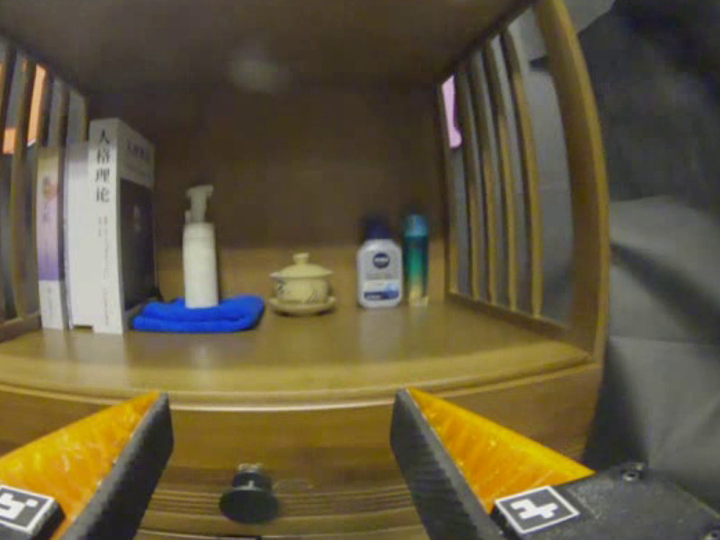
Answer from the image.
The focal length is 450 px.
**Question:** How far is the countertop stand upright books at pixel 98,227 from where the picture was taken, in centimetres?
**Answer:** 41

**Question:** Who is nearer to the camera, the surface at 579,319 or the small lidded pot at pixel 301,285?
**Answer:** surface at 579,319

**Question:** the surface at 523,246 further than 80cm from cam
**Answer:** no

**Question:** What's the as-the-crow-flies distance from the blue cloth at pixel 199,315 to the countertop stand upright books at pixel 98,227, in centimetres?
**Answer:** 16

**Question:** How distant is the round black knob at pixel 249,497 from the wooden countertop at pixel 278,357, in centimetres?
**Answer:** 16

